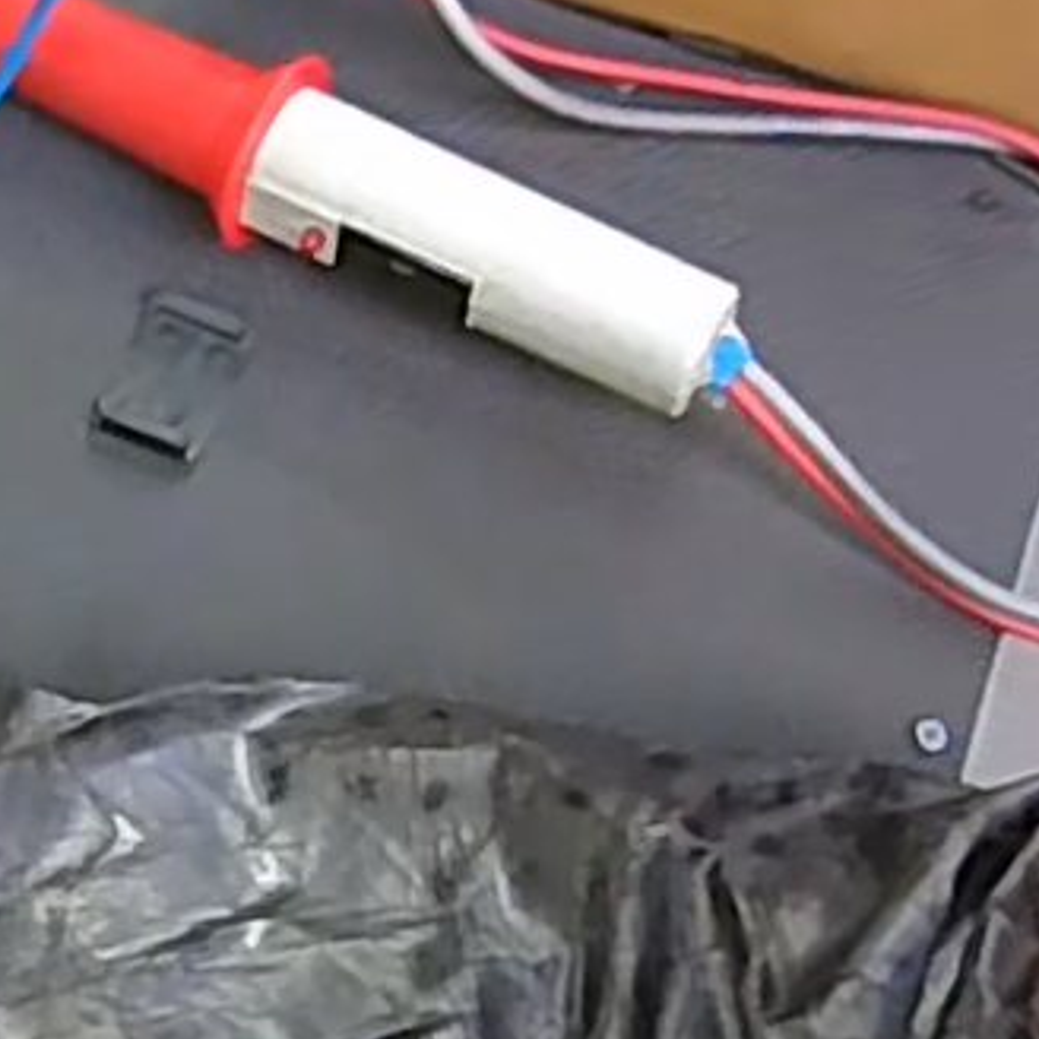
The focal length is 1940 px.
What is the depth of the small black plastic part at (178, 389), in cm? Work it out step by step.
Opposite edges: (204, 297), (136, 453)
True size ≈ 3.8 cm
Apparent size = √((204 - 136)² + (453 - 297)²) = 170 px
Distance = focal length × true size / apparent size = 1940 × 3.8 / 170 = 43.4 cm
